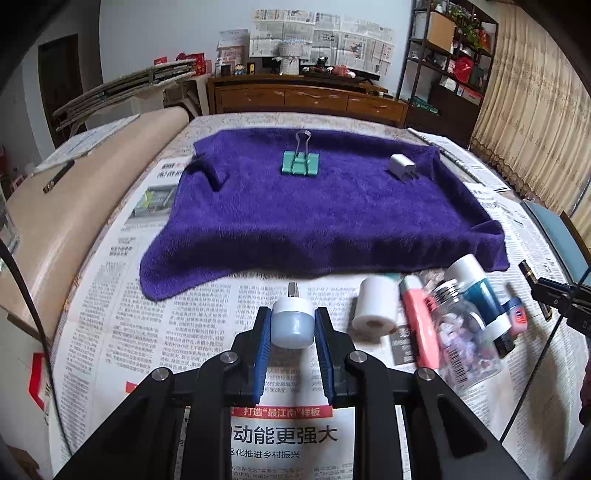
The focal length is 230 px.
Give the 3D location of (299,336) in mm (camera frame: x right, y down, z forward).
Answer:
(3, 37, 101)

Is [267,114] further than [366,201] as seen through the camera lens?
Yes

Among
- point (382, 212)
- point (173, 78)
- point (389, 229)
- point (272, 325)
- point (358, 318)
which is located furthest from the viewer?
point (173, 78)

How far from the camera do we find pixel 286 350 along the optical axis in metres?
0.133

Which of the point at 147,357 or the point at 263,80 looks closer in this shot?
the point at 147,357

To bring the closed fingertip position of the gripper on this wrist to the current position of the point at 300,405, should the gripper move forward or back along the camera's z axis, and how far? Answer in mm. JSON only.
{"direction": "back", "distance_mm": 19}

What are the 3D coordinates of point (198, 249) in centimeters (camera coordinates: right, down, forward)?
(-6.5, -0.6, 14.9)

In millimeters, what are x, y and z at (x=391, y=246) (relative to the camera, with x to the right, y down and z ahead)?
(74, -8, 157)

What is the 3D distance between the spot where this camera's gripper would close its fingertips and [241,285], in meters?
0.050

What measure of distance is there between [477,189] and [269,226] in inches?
15.86

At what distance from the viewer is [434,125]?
5.841 feet

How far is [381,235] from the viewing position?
0.153 m

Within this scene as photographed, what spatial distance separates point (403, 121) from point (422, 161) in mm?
2040

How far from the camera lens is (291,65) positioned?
139.7 cm

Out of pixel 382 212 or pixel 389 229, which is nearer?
pixel 389 229

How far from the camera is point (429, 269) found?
0.181 m

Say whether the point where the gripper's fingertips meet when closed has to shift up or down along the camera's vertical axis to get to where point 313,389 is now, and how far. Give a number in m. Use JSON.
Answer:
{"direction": "down", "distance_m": 0.044}

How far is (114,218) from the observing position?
0.203 meters

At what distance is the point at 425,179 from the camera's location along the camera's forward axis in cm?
28.4

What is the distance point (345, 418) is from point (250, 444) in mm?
57

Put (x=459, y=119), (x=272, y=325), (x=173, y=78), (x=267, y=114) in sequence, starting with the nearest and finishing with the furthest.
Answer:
(x=272, y=325) → (x=267, y=114) → (x=173, y=78) → (x=459, y=119)

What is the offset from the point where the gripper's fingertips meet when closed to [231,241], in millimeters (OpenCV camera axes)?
(-40, -45, 18)

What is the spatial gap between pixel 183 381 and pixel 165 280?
4.29 inches

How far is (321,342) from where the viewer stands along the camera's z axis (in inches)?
3.48

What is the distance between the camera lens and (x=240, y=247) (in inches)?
6.01

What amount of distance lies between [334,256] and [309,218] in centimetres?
6.1

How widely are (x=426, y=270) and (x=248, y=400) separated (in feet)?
0.603
